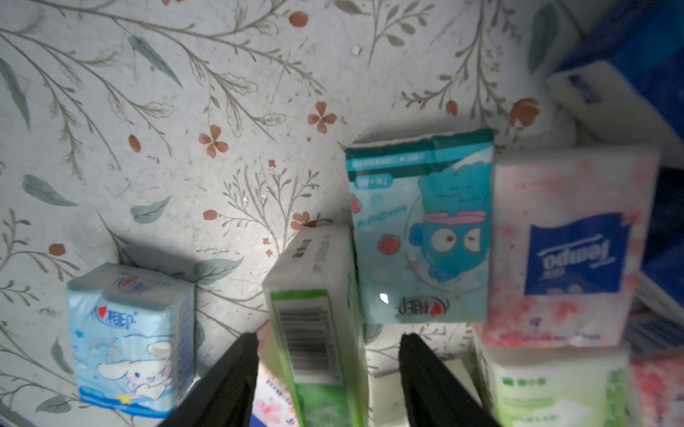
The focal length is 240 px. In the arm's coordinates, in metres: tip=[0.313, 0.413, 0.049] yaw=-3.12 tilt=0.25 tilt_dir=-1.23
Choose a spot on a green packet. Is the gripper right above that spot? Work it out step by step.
Green packet: at (315, 295)
Spot straight below the gripper: (333, 345)
Gap right in the picture ≈ -0.004 m
Gap up in the picture ≈ 0.029 m
Picture right, in the arm's axes = (cos(yaw), sin(yaw)) = (cos(-3.12), sin(-3.12)) = (-1.000, -0.022)
Picture up, in the arm's axes = (-sin(yaw), cos(yaw)) = (0.022, -1.000)
Move = gap right · picture right + gap up · picture up = -0.004 · (-1.000, -0.022) + 0.029 · (0.022, -1.000) = (0.005, -0.029) m
New position = tip + move = (0.313, 0.413) + (0.005, -0.029) = (0.318, 0.384) m
Distance to move = √(0.005² + (-0.029)²) = 0.029 m
Lined up (within 0.02 m)? 0.029 ≥ 0.02, so no
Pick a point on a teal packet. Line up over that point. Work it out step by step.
Teal packet: at (421, 229)
Spot straight below the gripper: (333, 345)
Gap right in the picture ≈ 0.034 m
Gap up in the picture ≈ 0.043 m
Picture right, in the arm's axes = (cos(yaw), sin(yaw)) = (cos(-3.12), sin(-3.12)) = (-1.000, -0.022)
Picture up, in the arm's axes = (-sin(yaw), cos(yaw)) = (0.022, -1.000)
Move = gap right · picture right + gap up · picture up = 0.034 · (-1.000, -0.022) + 0.043 · (0.022, -1.000) = (-0.033, -0.044) m
New position = tip + move = (0.313, 0.413) + (-0.033, -0.044) = (0.280, 0.369) m
Distance to move = √((-0.033)² + (-0.044)²) = 0.055 m
Already lined up (within 0.02 m)? 0.055 ≥ 0.02, so no
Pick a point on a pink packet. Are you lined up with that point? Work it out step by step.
Pink packet: at (570, 251)
Spot straight below the gripper: (333, 345)
Gap right in the picture ≈ 0.089 m
Gap up in the picture ≈ 0.036 m
Picture right, in the arm's axes = (cos(yaw), sin(yaw)) = (cos(-3.12), sin(-3.12)) = (-1.000, -0.022)
Picture up, in the arm's axes = (-sin(yaw), cos(yaw)) = (0.022, -1.000)
Move = gap right · picture right + gap up · picture up = 0.089 · (-1.000, -0.022) + 0.036 · (0.022, -1.000) = (-0.088, -0.038) m
New position = tip + move = (0.313, 0.413) + (-0.088, -0.038) = (0.225, 0.375) m
Distance to move = √((-0.088)² + (-0.038)²) = 0.096 m
Lined up (within 0.02 m)? 0.096 ≥ 0.02, so no
